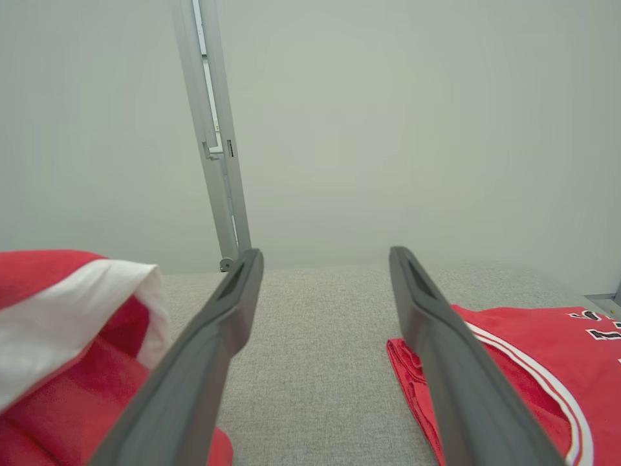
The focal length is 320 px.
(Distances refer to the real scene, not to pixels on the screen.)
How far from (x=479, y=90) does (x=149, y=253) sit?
718mm

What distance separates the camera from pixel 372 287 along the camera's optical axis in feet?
1.189

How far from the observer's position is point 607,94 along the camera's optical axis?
55.4 centimetres

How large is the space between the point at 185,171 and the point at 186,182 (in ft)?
0.067

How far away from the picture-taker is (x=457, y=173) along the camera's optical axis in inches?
24.35

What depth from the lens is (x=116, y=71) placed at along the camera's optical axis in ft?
1.699

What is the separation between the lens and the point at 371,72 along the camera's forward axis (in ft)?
1.785

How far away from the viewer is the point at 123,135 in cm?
56.4

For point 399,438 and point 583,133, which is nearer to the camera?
point 399,438

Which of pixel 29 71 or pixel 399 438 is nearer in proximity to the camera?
pixel 399 438

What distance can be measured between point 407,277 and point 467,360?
0.030 m

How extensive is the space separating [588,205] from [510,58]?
1.216 feet

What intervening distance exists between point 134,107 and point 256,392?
52.4cm

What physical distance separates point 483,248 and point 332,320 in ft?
1.720

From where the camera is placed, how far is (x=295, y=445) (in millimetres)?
208

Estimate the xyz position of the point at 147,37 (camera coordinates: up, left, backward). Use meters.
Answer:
(0.313, 0.261, -0.499)

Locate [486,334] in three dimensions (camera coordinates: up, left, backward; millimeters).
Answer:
(-83, -144, -256)

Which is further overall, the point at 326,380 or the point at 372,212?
the point at 372,212

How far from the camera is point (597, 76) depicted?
1.772ft

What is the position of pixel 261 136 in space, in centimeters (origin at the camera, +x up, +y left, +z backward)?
(17.7, 9.1, -58.5)

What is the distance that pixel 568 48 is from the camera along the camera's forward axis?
1.719 ft
